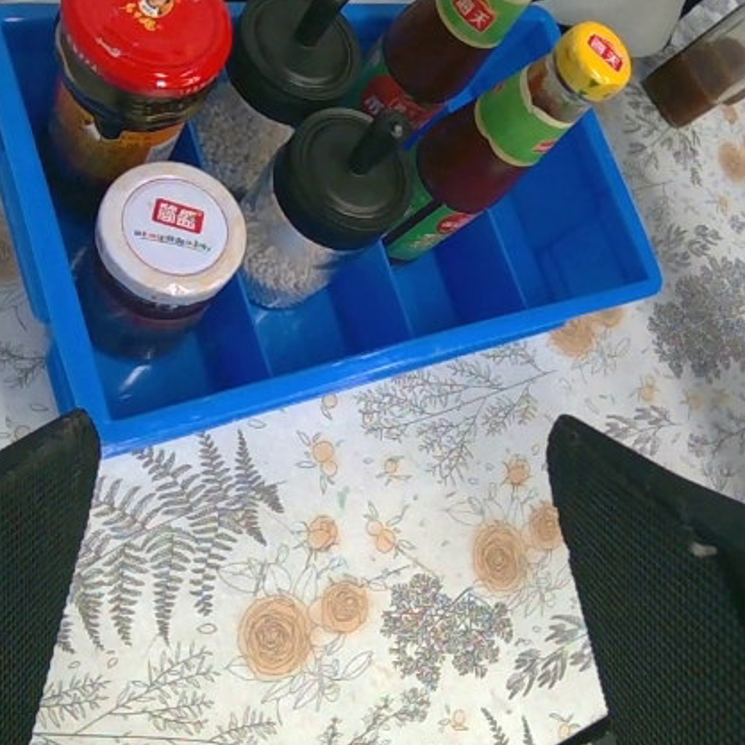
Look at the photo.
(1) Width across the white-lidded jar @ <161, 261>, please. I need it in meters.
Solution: Approximately 0.053 meters
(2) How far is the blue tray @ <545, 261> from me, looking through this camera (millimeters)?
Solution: Approximately 525 millimeters
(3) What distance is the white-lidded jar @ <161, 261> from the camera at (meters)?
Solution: Approximately 0.309 meters
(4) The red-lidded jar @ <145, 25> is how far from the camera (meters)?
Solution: Approximately 0.290 meters
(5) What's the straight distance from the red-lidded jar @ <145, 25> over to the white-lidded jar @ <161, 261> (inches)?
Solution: Approximately 3.5 inches
